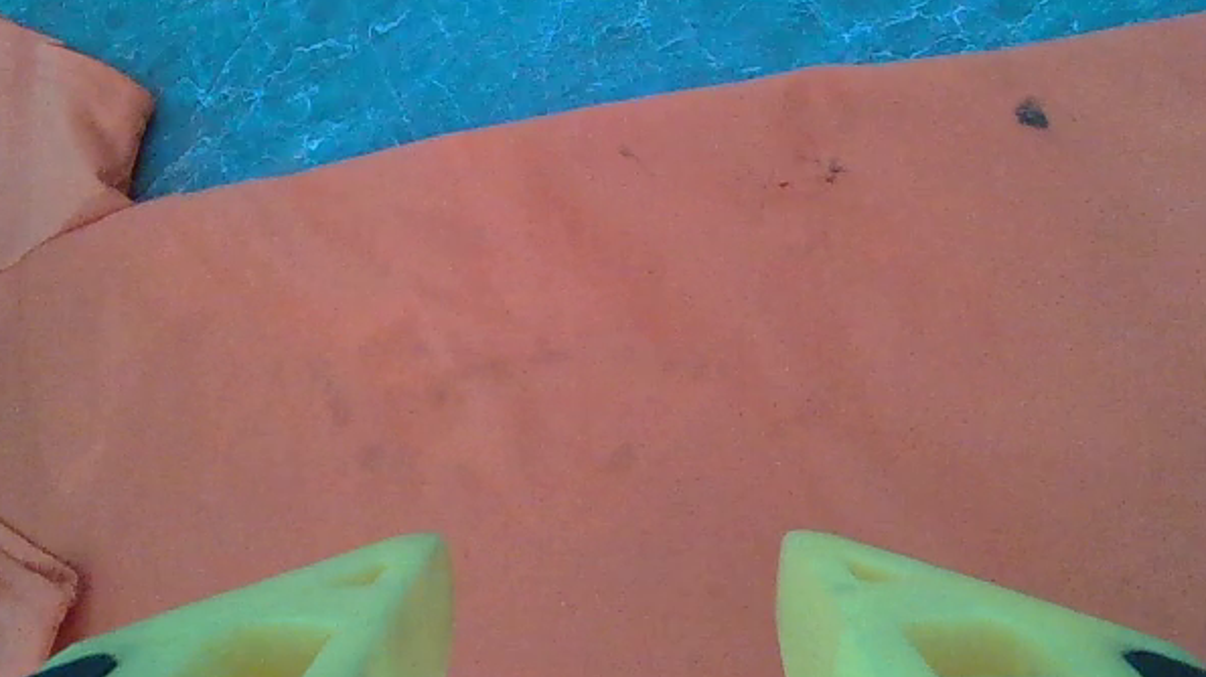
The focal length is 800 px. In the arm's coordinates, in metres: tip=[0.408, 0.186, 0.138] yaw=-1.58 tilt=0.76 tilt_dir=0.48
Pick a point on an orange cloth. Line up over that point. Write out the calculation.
Orange cloth: pixel (609, 347)
Spot straight below the gripper: (801, 495)
Error right in the image ≈ -0.052 m
Error up in the image ≈ 0.040 m
Image right, in the arm's axes = (cos(yaw), sin(yaw)) = (cos(-1.58), sin(-1.58)) = (-0.009, -1.000)
Image up, in the arm's axes = (-sin(yaw), cos(yaw)) = (1.000, -0.009)
Move = error right · image right + error up · image up = -0.052 · (-0.009, -1.000) + 0.040 · (1.000, -0.009) = (0.040, 0.052) m
New position = tip + move = (0.408, 0.186) + (0.040, 0.052) = (0.448, 0.238) m
Distance to move = √(0.040² + 0.052²) = 0.066 m
Lined up to begin with (within 0.02 m)? 0.066 ≥ 0.02, so no
